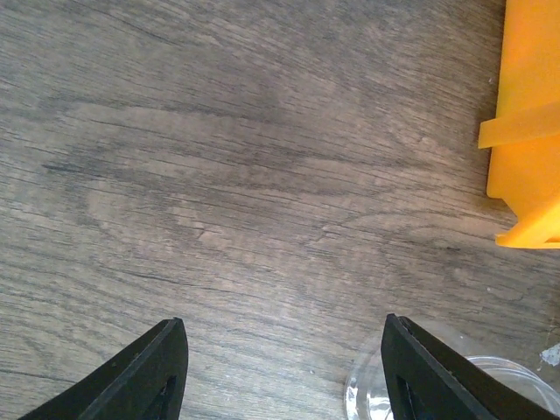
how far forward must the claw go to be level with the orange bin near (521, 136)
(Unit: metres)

0.083

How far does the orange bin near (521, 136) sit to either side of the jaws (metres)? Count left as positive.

-0.108

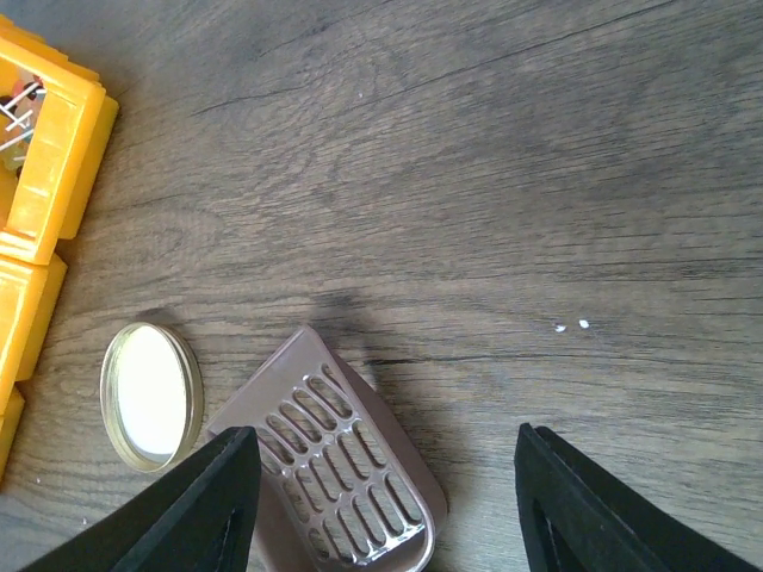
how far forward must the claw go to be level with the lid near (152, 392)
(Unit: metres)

0.149

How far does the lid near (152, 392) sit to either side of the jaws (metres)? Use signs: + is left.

0.139

